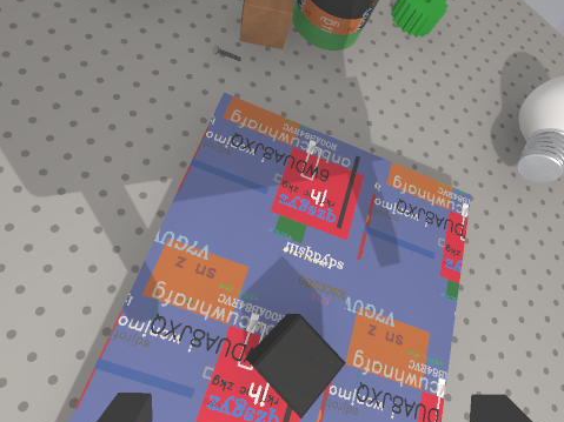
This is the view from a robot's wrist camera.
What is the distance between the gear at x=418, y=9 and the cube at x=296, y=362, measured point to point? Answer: The segment joining the gear at x=418, y=9 and the cube at x=296, y=362 has a length of 25.6 centimeters.
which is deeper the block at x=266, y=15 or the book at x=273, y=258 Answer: Of the pair the block at x=266, y=15 and the book at x=273, y=258, the one farther out is the block.
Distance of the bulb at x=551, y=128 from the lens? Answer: The distance from the camera to the bulb at x=551, y=128 is 22.3 centimeters.
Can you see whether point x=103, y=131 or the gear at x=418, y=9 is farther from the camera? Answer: Between point x=103, y=131 and the gear at x=418, y=9, the object deeper in the scene is the gear at x=418, y=9.
